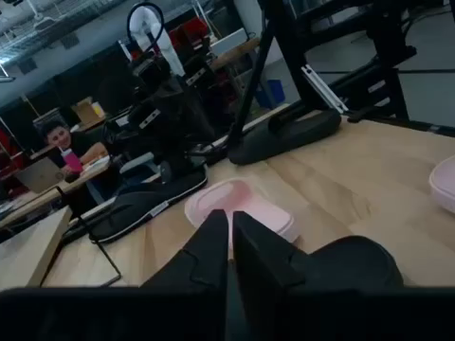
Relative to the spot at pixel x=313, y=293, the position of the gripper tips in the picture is higher.
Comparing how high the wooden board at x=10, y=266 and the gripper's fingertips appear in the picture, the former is lower.
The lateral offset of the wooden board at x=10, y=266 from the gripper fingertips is 22.2cm left.
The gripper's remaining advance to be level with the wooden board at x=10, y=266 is 18.4cm.
